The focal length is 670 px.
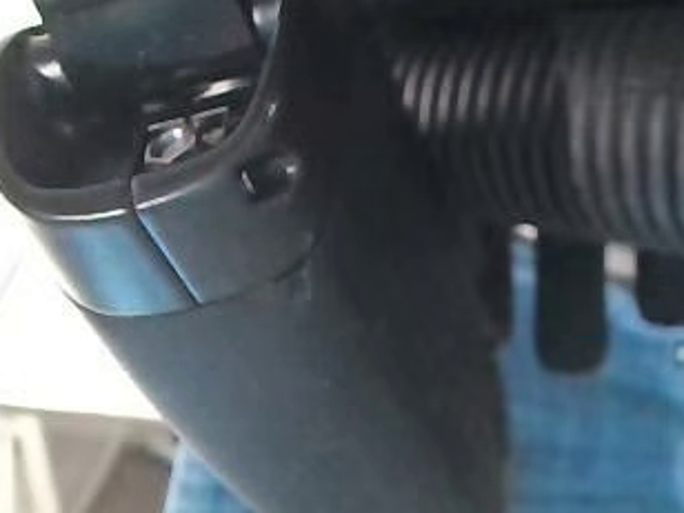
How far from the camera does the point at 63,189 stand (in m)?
0.065

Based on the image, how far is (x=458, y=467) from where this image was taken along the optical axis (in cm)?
8.5

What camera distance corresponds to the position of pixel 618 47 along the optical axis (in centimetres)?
6.5

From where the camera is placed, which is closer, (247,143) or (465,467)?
(247,143)

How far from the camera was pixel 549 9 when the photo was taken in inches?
2.76

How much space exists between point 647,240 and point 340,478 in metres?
0.046

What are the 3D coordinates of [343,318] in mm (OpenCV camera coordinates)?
(0, 6, 69)

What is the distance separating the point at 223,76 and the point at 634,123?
40 millimetres

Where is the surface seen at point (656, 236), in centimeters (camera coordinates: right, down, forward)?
(3.4, -0.2, 6.8)

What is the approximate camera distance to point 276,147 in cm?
6.1

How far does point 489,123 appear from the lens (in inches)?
2.84

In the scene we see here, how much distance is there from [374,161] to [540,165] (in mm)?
18

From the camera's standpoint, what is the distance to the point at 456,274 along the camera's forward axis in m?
0.079

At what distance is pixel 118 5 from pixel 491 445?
6.7 cm

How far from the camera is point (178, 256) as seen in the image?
2.53 inches

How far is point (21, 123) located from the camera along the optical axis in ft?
0.222

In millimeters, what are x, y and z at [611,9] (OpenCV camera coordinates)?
(28, -26, 67)
